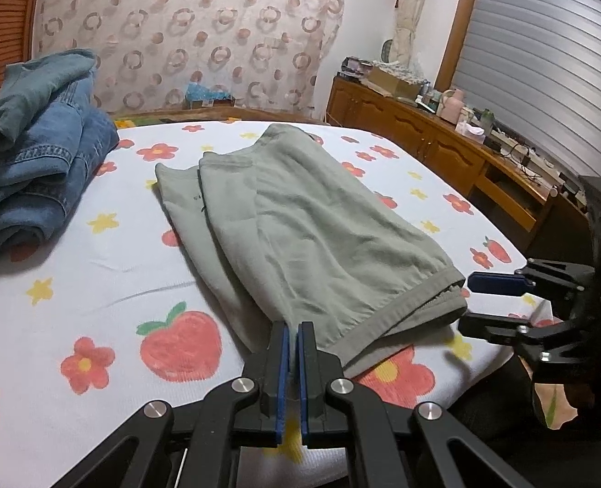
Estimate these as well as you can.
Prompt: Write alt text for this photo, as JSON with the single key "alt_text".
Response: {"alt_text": "Black robot grippers by a partly folded grey-green garment on a patterned sheet, with a stack of blue denim to the left."}

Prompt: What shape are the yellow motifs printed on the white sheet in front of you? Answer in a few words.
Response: Five-pointed stars

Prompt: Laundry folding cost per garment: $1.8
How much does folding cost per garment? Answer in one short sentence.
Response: Folding costs $1.8 per garment.

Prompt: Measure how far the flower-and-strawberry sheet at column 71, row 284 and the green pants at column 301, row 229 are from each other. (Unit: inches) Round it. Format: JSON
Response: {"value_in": 7}

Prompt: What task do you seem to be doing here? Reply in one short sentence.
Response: I seem to be folding clothes.

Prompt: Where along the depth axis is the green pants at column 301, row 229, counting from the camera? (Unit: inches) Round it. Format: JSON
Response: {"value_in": 8}

